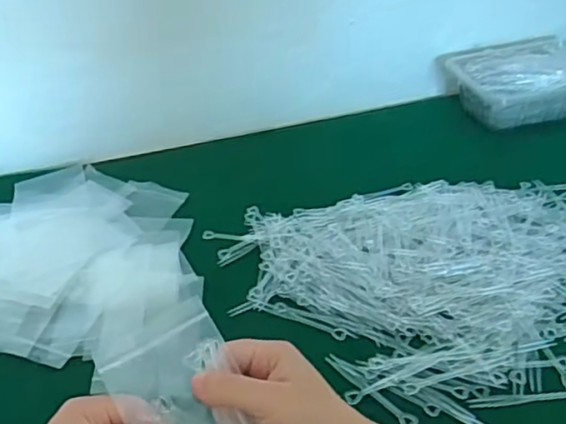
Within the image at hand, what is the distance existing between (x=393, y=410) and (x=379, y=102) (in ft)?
1.487

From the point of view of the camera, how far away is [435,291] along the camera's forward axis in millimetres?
543

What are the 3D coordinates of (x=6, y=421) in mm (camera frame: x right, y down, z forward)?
(-213, 162, 464)

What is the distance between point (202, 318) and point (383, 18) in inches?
21.38

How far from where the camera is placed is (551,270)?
0.559 m

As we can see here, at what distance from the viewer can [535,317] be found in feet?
1.705

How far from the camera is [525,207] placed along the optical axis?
0.631m

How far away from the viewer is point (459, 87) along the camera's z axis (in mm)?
803

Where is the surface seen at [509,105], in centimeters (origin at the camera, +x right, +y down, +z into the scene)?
(25.3, -11.8, 72.7)

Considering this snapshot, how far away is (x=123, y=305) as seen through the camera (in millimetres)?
533

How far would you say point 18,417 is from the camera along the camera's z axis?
1.531 feet

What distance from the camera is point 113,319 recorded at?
20.45 inches

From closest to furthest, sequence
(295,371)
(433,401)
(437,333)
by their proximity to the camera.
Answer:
(295,371) < (433,401) < (437,333)

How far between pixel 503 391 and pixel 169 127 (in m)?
0.472

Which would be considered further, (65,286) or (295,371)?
(65,286)

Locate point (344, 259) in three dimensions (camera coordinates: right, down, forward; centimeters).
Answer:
(5.6, 4.5, 57.9)

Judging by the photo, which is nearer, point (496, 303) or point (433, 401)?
point (433, 401)

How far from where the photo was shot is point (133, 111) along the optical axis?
29.63 inches

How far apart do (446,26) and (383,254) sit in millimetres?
400

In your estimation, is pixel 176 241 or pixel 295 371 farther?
pixel 176 241

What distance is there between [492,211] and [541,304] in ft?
0.395

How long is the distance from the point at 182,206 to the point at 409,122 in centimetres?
33.3

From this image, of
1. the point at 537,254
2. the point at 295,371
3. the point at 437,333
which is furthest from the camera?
the point at 537,254
